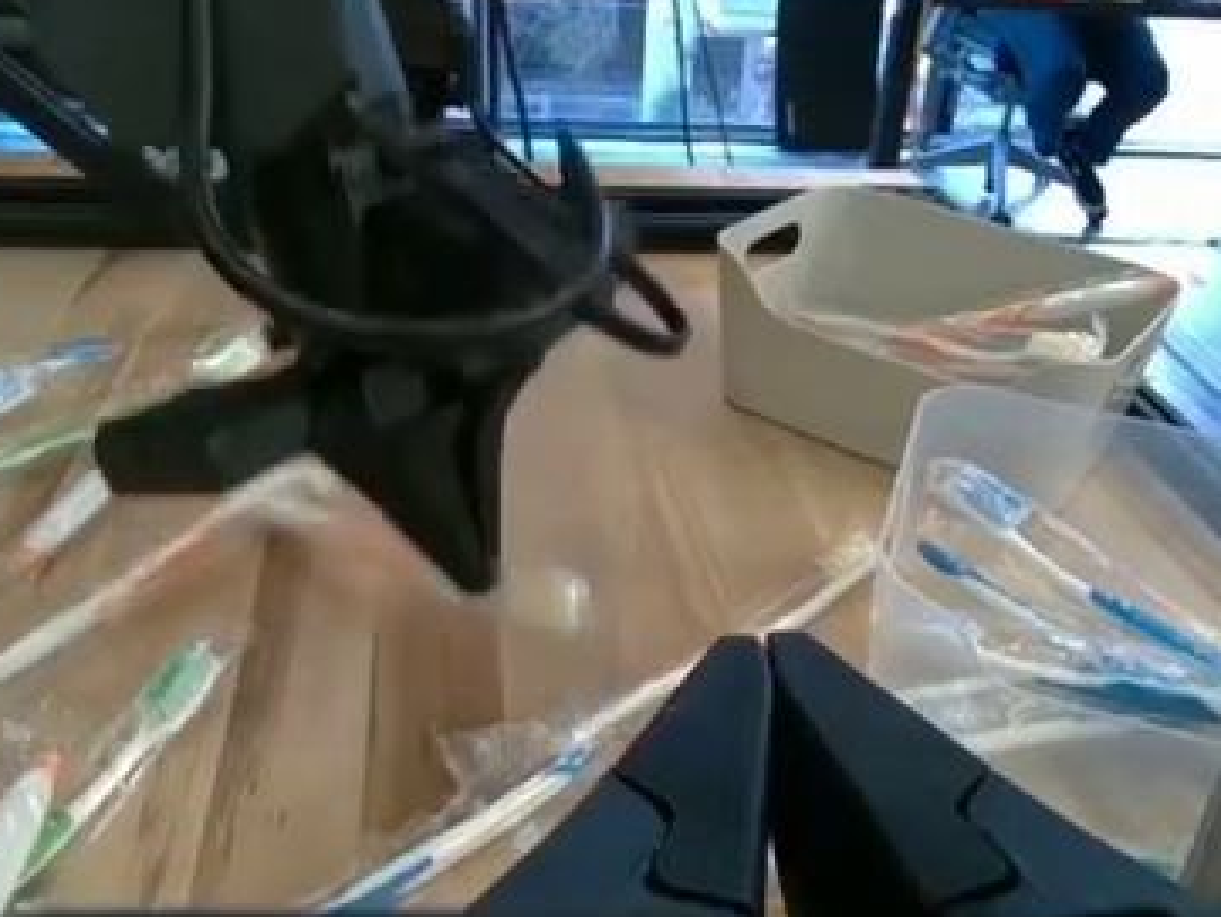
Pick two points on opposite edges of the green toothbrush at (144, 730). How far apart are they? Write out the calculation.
Physical size ≈ 9.1 cm
Opposite edges: (24, 875), (217, 643)
Apparent size = √((217 - 24)² + (875 - 643)²) = 302 px
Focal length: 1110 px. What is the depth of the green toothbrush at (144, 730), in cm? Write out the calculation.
Depth = focal length × physical size / apparent size = 1110 × 9.1 / 302 = 33.4 cm
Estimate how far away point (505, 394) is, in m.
0.34
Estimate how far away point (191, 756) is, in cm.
33.7
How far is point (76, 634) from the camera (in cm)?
37.5
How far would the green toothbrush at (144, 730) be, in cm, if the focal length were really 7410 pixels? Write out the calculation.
Depth = focal length × physical size / apparent size = 7410 × 9.1 / 302 = 223.3 cm
